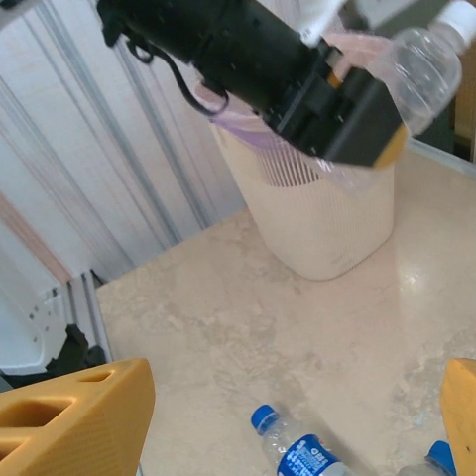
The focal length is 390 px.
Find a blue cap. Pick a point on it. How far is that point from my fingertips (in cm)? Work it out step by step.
Where the fingertips would meet: pixel (297, 376), depth ≈ 9.4 cm
Blue cap: pixel (264, 416), depth ≈ 45.0 cm
Ahead = object depth − fingertip depth = 45.0 − 9.4 = 35.6 cm
Right of the fingertips ≈ -3.5 cm
Down from the fingertips ≈ 17.5 cm
Total distance = √(ahead² + right² + down²) = √(35.6² + (-3.5)² + 17.5²) = 39.8 cm
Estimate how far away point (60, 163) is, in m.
0.679
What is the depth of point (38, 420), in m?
0.073
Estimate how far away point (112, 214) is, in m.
0.770
